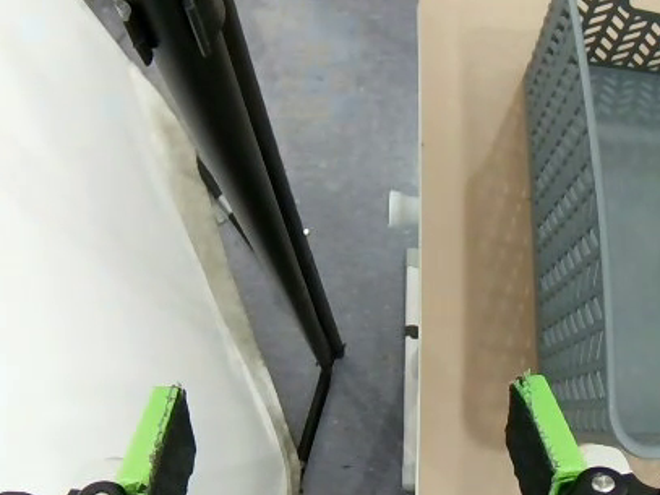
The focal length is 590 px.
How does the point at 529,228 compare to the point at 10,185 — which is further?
the point at 10,185

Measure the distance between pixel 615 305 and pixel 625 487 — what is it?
0.307 meters

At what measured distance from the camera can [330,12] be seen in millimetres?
1516

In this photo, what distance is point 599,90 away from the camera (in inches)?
16.15

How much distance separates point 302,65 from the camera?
1468 mm

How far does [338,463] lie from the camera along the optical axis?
3.842 feet

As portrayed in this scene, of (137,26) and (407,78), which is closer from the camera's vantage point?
(137,26)

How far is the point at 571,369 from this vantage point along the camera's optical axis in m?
0.286

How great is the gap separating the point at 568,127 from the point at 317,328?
0.454 metres

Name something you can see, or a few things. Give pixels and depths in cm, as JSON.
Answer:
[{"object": "black post", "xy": [229, 111], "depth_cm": 22.5}]

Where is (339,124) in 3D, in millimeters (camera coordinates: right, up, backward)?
(22, 300, -1415)

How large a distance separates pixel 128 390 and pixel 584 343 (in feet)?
1.595

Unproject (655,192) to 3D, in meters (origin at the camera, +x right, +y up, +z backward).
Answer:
(0.238, 0.040, -0.384)

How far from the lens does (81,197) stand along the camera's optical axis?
0.728 meters

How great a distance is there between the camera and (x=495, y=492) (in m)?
0.334

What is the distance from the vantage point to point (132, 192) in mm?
983

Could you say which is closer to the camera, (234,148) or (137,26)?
(137,26)

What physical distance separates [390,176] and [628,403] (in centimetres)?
106.1
